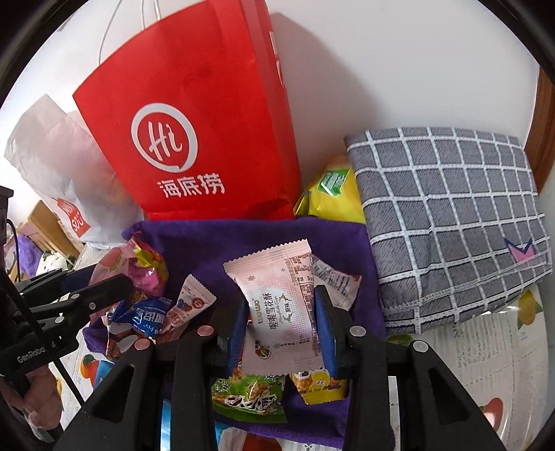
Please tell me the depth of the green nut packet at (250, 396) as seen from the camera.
It's about 0.118 meters away.

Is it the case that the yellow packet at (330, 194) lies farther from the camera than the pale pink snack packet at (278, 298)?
yes

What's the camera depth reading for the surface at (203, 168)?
That's 0.201 meters.

